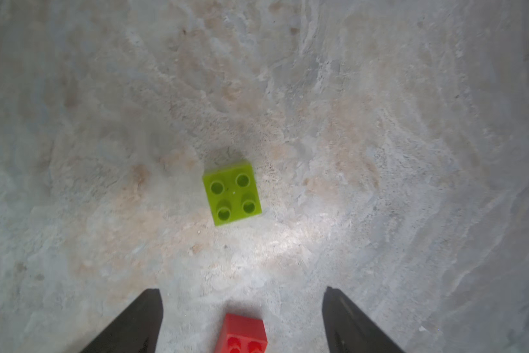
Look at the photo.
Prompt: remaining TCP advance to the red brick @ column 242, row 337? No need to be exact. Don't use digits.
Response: one inch

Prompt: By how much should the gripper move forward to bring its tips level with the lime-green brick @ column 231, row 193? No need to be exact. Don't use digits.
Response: two inches

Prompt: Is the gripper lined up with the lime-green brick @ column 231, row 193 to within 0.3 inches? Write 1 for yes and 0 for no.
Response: 0

